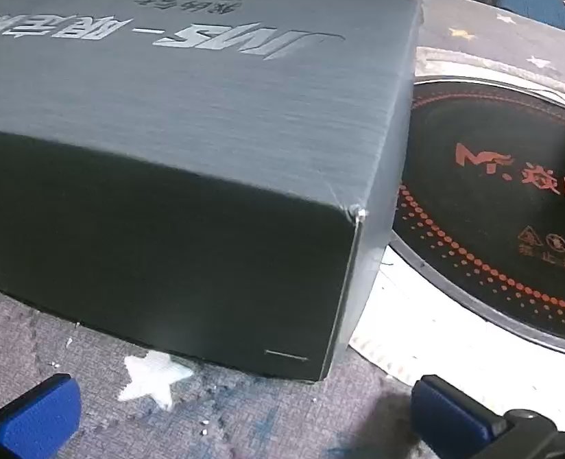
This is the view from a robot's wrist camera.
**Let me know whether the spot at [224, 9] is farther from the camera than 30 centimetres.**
no

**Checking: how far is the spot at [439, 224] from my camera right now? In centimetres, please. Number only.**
22.6

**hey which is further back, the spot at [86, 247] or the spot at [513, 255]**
spot at [513, 255]

